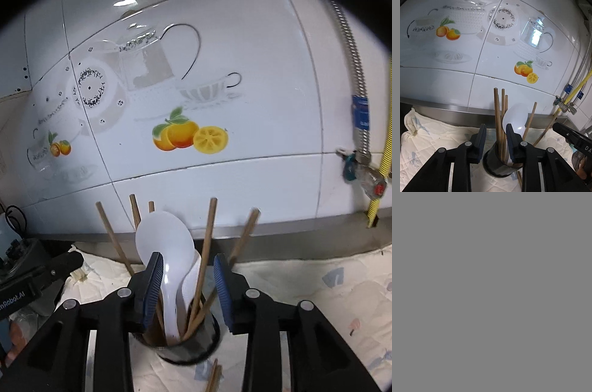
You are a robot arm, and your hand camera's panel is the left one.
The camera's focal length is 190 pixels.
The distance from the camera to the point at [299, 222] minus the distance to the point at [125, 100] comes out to 4.2 centimetres.
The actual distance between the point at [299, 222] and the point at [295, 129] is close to 14.6 centimetres.
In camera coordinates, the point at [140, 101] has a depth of 21.7 centimetres.
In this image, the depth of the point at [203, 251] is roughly 19.9 centimetres.
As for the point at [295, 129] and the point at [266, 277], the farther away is the point at [266, 277].
